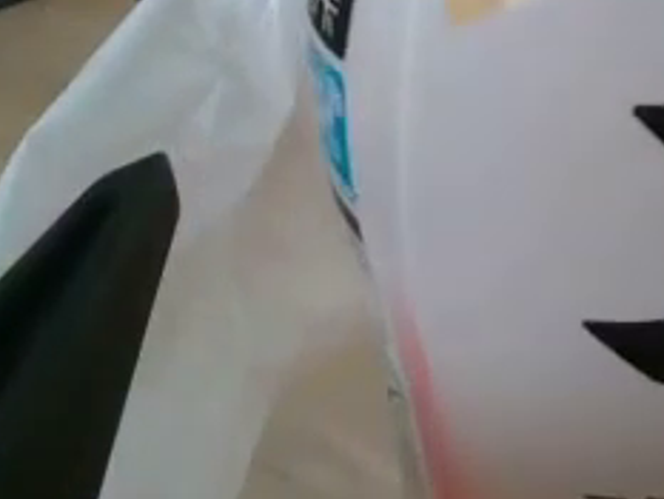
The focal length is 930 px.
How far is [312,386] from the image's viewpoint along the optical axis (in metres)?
0.205

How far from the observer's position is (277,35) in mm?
157

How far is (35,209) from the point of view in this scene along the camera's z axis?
0.428 ft

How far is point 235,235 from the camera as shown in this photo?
0.558 ft

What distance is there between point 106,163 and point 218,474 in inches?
2.79

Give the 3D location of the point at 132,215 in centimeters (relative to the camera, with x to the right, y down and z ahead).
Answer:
(-2.2, -0.4, 10.8)

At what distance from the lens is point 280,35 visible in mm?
158

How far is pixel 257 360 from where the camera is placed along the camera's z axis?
0.189 m

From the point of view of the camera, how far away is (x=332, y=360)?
208 mm

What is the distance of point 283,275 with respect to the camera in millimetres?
185

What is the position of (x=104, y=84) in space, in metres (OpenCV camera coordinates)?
(-0.033, -0.024, 0.143)

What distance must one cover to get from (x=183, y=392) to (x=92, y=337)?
3.01 inches

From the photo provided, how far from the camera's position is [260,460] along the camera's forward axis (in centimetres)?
19.6

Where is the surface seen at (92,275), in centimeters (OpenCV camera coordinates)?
(-2.4, 0.3, 10.0)
